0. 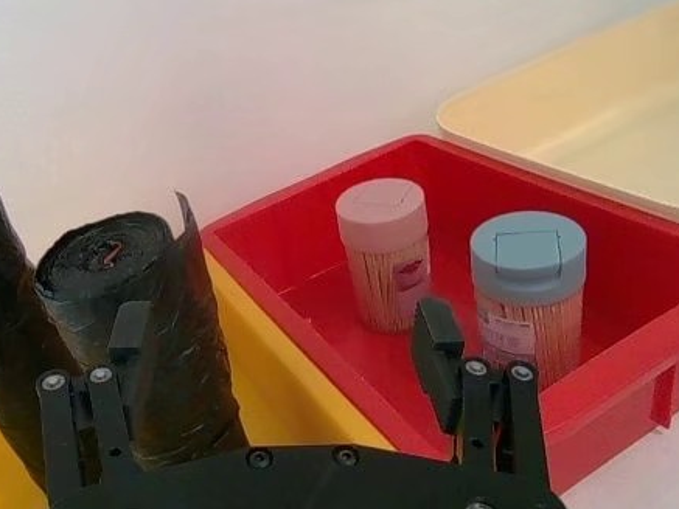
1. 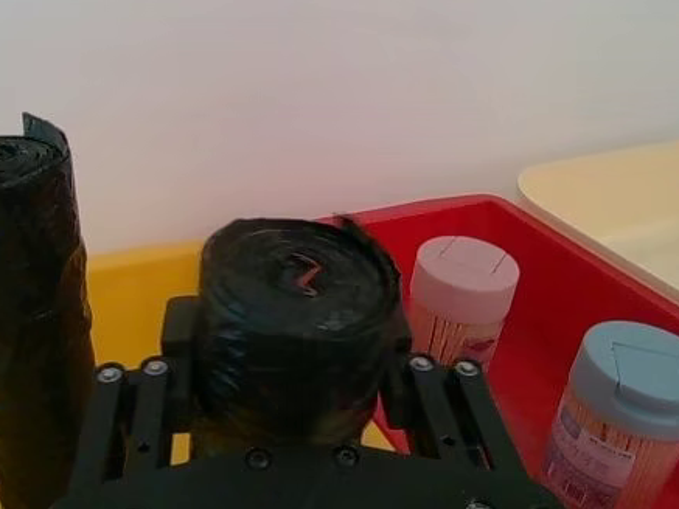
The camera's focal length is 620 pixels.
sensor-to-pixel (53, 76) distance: 32.5 centimeters
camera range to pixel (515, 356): 37.3 centimeters
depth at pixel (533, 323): 38.1 centimeters
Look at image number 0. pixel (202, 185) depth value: 46.4 centimeters
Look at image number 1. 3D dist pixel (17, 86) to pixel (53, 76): 2.0 centimeters
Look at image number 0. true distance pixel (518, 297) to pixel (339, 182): 17.5 centimeters
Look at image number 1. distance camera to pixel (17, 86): 31.9 centimeters
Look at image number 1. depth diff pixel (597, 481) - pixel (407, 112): -19.1 centimeters
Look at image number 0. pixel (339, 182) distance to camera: 42.0 centimeters
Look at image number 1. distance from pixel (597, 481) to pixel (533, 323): 13.2 centimeters
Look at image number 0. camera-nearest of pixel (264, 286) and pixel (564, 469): pixel (564, 469)
